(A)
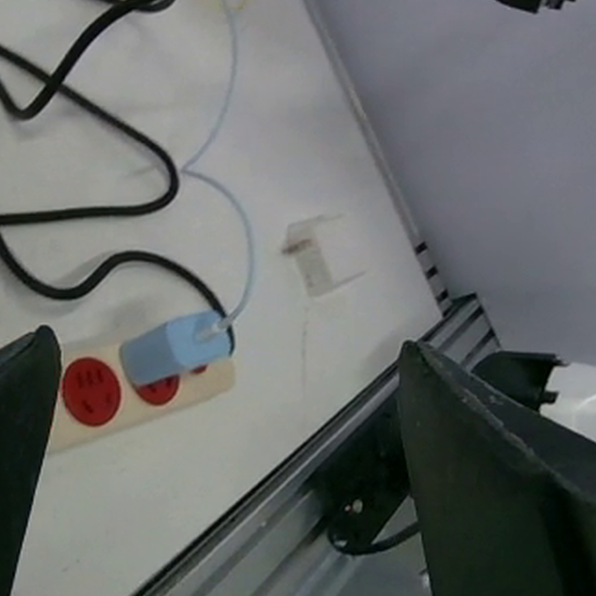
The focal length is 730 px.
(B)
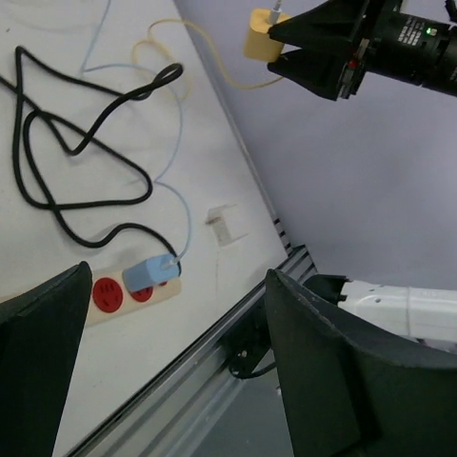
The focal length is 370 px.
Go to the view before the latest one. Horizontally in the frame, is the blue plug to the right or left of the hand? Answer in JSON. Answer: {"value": "left"}
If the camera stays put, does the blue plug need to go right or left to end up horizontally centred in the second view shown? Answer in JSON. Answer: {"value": "right"}
